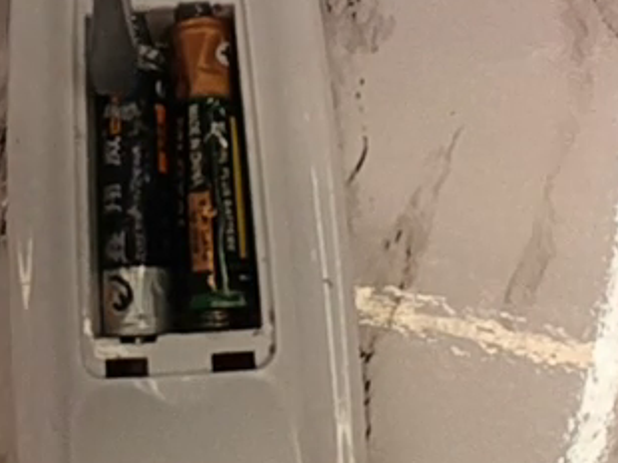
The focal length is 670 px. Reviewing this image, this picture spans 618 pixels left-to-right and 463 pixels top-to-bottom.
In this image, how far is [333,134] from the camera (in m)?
0.094

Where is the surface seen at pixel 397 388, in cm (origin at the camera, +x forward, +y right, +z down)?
(10.7, 1.5, 2.5)

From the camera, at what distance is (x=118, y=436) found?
0.263ft

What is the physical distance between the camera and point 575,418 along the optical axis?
0.107 m

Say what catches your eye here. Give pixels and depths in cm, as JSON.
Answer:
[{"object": "batteries", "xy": [212, 194], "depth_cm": 8.8}]

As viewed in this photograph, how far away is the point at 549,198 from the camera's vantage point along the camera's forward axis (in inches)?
4.35

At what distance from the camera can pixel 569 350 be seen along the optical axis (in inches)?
4.24

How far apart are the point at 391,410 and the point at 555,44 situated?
0.069m

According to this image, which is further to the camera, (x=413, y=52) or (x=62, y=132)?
(x=413, y=52)

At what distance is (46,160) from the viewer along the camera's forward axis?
0.086 meters

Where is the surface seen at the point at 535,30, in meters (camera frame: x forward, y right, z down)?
(0.114, 0.042, -0.035)

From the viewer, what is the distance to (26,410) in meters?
0.083

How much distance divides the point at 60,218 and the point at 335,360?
41 millimetres

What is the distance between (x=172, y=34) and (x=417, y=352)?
0.062 metres

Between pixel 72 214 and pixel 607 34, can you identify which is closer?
pixel 72 214

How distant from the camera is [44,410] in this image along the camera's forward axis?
8.2 centimetres

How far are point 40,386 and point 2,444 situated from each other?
0.107 ft
